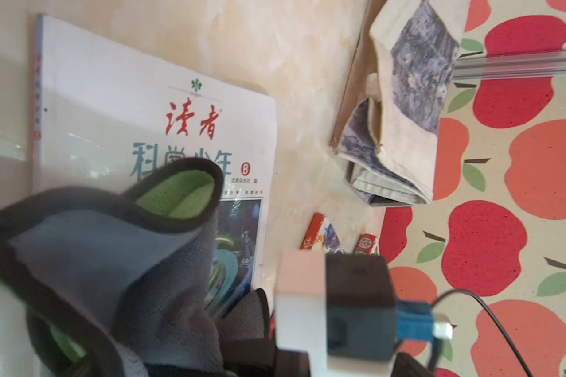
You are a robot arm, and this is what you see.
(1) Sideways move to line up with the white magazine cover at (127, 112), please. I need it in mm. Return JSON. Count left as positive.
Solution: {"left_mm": 70}
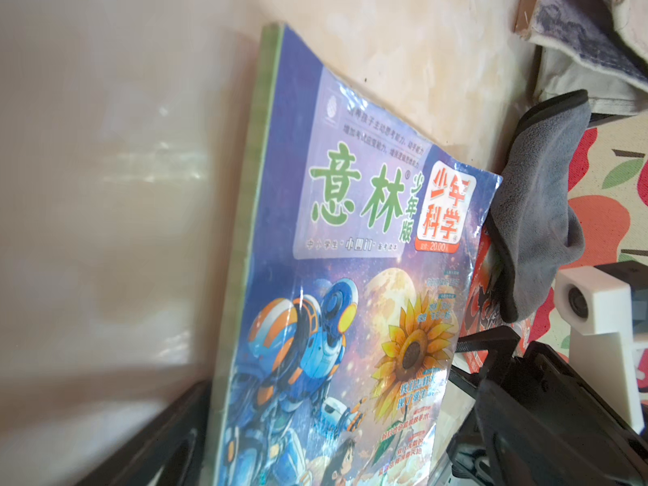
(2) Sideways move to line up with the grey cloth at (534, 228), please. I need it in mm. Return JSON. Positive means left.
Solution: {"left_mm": -231}
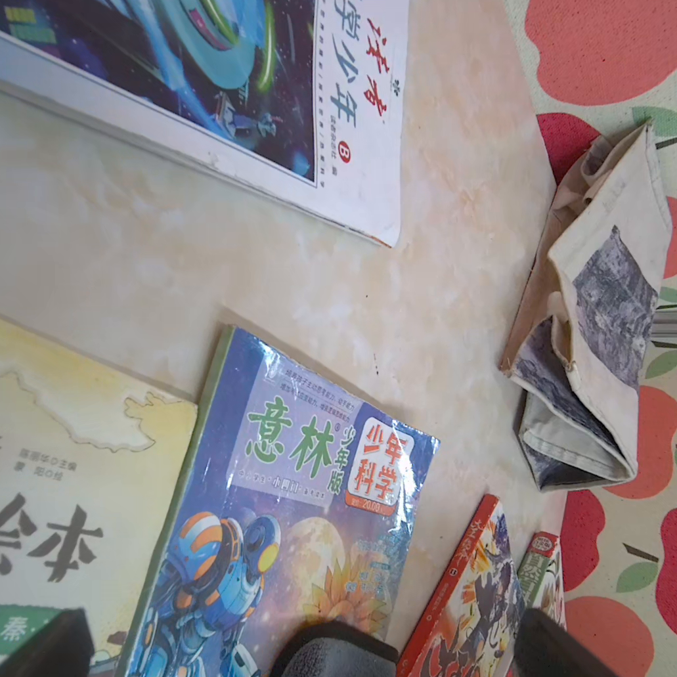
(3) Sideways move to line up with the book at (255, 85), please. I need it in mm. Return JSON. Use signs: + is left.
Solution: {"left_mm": 21}
